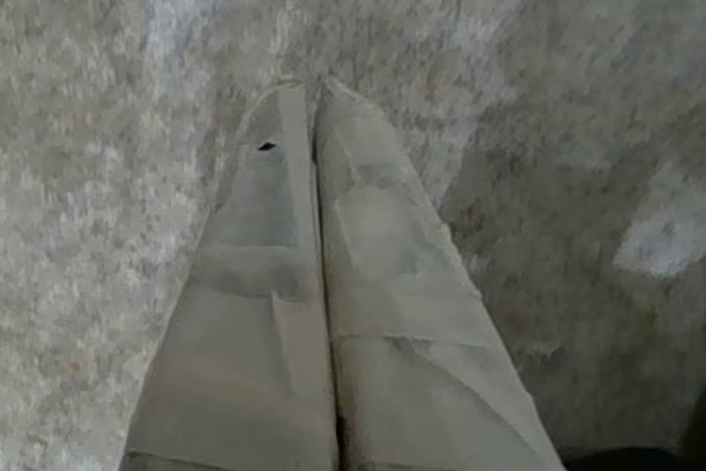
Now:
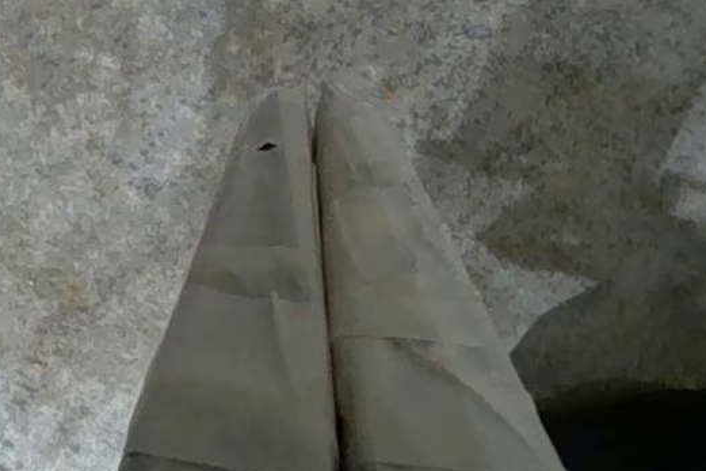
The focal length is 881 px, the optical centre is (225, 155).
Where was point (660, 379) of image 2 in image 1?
[618, 447]
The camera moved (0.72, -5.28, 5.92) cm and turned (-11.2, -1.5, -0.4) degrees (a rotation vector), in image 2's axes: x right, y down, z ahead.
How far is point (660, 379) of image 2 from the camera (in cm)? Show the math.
Match in image 1: (618, 447)
Lens distortion: small
Without the rotation = (618, 447) rotated by (11.2, 1.5, 0.4) degrees = (627, 270)
Disparity in y = 270 − 379 = -109 px
Pixels from centre = 270 − 155 = 115 px
Depth = (focal length × move down − pixels from centre × move ahead) ÷ disparity = (881 × (-5.28) − 115 × 5.92) ÷ (-109) = (-4651.68 − 680.8) ÷ (-109) = -5332.48 ÷ (-109) = 48.9 cm
